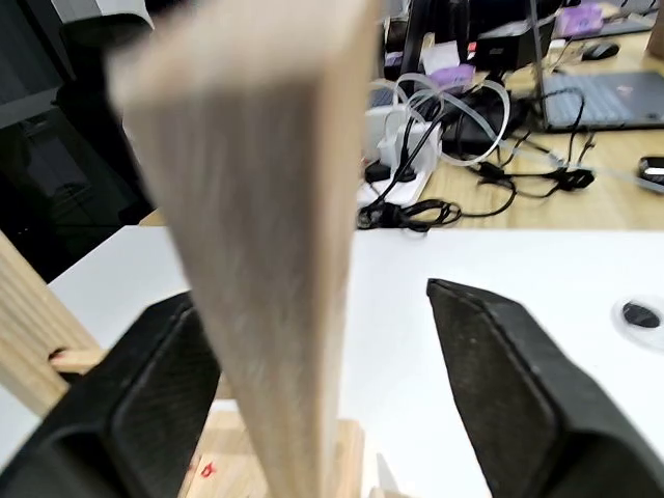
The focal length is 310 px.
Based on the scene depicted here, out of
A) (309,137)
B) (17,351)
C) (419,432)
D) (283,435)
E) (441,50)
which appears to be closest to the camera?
(309,137)

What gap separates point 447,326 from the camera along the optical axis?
3.44 inches

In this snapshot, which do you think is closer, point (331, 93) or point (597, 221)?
point (331, 93)

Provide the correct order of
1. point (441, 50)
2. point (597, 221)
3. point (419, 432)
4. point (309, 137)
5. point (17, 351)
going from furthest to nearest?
point (441, 50), point (597, 221), point (419, 432), point (17, 351), point (309, 137)

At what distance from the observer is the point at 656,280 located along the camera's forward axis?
0.917ft

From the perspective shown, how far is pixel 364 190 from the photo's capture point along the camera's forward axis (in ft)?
1.564

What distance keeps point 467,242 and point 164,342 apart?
368mm

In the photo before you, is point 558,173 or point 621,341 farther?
point 558,173

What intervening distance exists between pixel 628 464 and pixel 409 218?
38.5 cm

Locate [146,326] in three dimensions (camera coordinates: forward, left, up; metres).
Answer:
(0.066, 0.038, -0.012)

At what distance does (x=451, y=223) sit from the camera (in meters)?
0.415

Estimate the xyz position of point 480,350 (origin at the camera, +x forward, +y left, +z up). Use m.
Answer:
(0.068, -0.033, -0.018)

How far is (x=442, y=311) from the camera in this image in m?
0.090

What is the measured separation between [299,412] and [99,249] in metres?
0.607

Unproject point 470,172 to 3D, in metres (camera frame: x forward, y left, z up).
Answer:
(0.511, -0.226, 0.155)

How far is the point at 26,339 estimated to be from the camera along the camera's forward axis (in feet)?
0.474

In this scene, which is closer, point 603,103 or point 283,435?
point 283,435

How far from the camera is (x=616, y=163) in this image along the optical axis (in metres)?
0.452

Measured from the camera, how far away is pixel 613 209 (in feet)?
1.250

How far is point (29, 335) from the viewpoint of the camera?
0.146 meters

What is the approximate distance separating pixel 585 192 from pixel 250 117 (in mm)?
515

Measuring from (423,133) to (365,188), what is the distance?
11.0cm

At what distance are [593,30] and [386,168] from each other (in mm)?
1199
